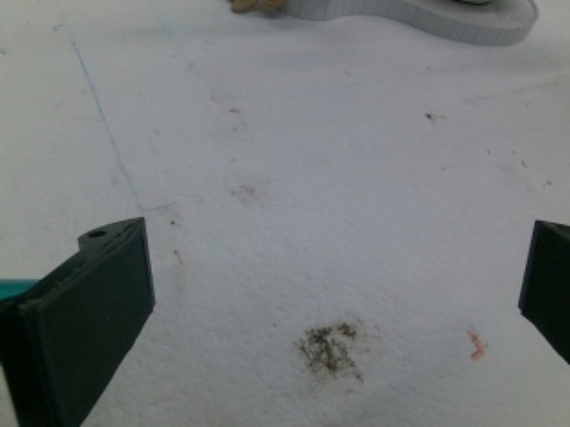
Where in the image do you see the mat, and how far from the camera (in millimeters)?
(321, 178), 182 millimeters

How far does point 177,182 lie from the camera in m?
0.167

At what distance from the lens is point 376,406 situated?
0.402 ft

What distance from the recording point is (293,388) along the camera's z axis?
0.401 feet

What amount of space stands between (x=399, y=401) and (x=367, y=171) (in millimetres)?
105

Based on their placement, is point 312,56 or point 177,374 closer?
point 177,374

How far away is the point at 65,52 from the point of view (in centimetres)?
20.9

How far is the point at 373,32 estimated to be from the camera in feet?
0.932

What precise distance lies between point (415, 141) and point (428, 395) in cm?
13.4

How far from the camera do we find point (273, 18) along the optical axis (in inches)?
10.66

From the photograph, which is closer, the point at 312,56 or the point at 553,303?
the point at 553,303

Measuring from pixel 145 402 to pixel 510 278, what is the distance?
14.9cm

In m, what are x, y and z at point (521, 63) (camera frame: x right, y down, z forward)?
(0.186, -0.119, 0.297)

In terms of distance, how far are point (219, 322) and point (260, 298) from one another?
17mm

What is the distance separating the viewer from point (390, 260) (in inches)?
6.26

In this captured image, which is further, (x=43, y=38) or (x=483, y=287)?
(x=43, y=38)

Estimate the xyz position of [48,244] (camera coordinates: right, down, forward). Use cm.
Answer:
(-8.4, 1.1, 14.0)

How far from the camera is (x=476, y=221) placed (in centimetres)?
18.1
